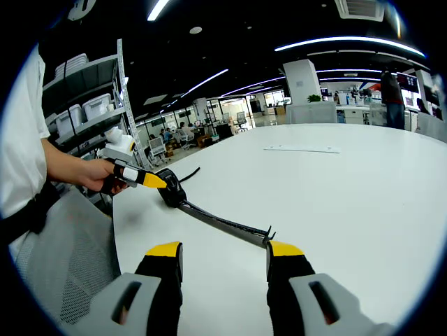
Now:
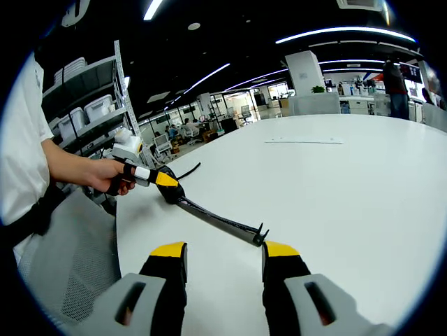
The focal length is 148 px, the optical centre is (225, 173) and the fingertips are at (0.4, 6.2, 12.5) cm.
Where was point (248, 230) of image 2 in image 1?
[257, 232]
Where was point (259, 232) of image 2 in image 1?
[267, 234]
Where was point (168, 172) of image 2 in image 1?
[170, 175]
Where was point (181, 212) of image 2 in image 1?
[183, 215]
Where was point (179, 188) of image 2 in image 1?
[181, 192]
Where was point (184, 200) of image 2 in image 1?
[186, 204]
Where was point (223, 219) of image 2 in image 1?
[230, 222]
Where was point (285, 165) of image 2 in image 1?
[285, 172]
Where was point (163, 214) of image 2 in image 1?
[164, 217]
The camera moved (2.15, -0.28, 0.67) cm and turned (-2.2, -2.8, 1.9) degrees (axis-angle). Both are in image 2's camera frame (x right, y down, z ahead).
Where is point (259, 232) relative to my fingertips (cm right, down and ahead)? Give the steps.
Match in image 1: (267, 234)
Lens distortion: small
Corrected for the turn = (267, 234) rotated by (2.2, 2.8, -1.9) degrees = (276, 227)
Parallax in x = 276 − 259 = 17 px
Pixels from centre = 276 − 225 = 51 px
Depth = (focal length × move right − pixels from centre × move ahead) ÷ parallax = (148 × 2.15 − 51 × 0.67) ÷ 17 = (318.2 − 34.17) ÷ 17 = 284.03 ÷ 17 = 16.7 cm
Right of the camera ≈ 4.1 cm
Down from the camera ≈ 7.1 cm
From the fingertips = (right, down, depth) − fingertips = (4.1, 7.1, 16.7) − (0.4, 6.2, 12.5) = (3.7, 0.9, 4.2) cm
Would the fingertips close on that exact spot? no
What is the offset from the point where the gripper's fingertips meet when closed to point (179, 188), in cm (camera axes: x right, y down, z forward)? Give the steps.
Match in image 1: (181, 192)
Lens distortion: small
Corrected for the turn = (181, 192) rotated by (2.2, 2.8, -1.9) degrees = (189, 187)
Parallax in x = 189 − 179 = 10 px
Pixels from centre = 189 − 225 = -36 px
Depth = (focal length × move right − pixels from centre × move ahead) ÷ parallax = (148 × 2.15 − (-36) × 0.67) ÷ 10 = (318.2 − (-24.12)) ÷ 10 = 342.32 ÷ 10 = 34.2 cm
Right of the camera ≈ -11.0 cm
Down from the camera ≈ 3.6 cm
From the fingertips = (right, down, depth) − fingertips = (-11.0, 3.6, 34.2) − (0.4, 6.2, 12.5) = (-11.4, -2.6, 21.7) cm
Would the fingertips close on that exact spot? no
